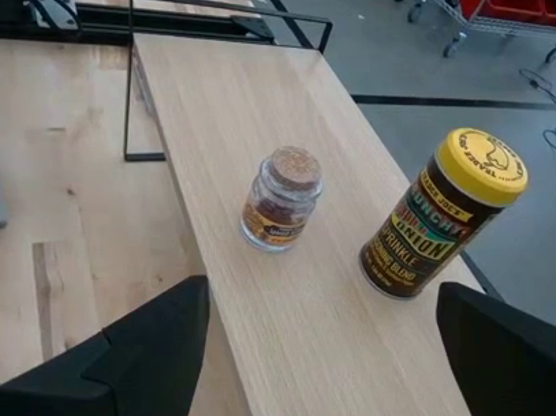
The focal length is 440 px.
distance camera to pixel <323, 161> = 36.3 centimeters
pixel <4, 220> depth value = 39.8 centimeters
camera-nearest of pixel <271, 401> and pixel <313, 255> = pixel <271, 401>
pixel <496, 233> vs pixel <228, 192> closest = pixel <228, 192>
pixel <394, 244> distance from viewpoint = 27.0 centimeters
